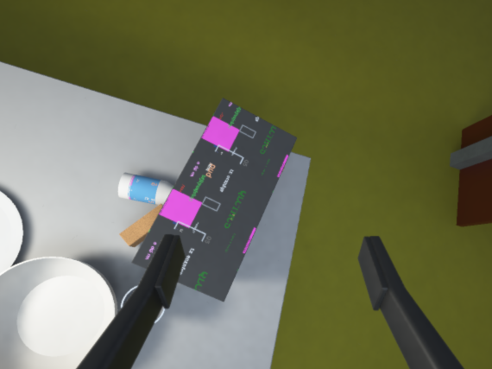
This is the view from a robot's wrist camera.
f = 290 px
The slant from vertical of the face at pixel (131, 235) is 90°.
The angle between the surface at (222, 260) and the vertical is 90°.
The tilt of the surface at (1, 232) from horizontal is 0°.
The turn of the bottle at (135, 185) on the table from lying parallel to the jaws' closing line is 9°.
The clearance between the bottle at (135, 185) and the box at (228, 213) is 18 millimetres.
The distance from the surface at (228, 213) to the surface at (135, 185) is 260 millimetres.
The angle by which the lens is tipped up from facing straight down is 17°.
